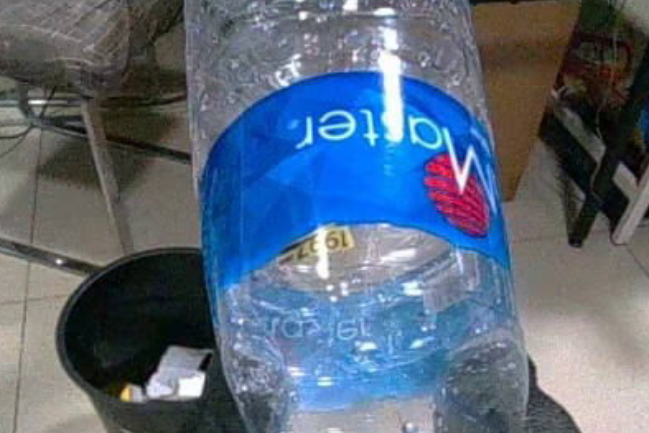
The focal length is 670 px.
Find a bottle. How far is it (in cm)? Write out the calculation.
Pixel: (359, 272)
Opposite edges: (217, 341), (512, 296)
Apparent span = sqrt((512 - 217)^2 + (341 - 296)^2) = 298 px
True span: about 3.7 cm
Distance = focal length * true span / apparent span = 670 * 3.7 / 298 = 8.3 cm
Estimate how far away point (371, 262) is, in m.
0.078
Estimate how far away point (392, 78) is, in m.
0.088
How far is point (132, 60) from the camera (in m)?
0.878
